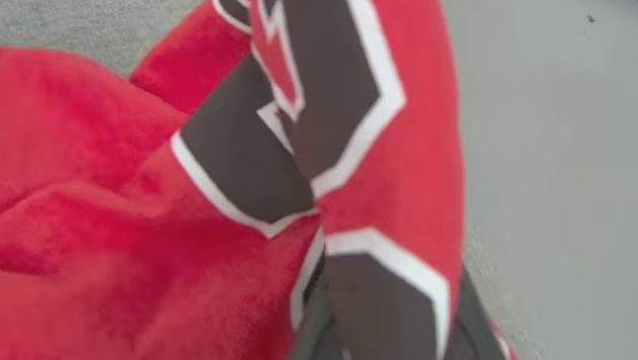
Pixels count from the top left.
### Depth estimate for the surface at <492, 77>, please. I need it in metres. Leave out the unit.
0.65

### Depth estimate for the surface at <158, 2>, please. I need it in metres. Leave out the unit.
0.18

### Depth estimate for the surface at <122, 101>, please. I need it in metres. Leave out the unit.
0.14

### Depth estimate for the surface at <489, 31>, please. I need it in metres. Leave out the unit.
0.69

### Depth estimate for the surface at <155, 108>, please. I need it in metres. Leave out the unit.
0.14

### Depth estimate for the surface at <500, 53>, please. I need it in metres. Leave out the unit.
0.68

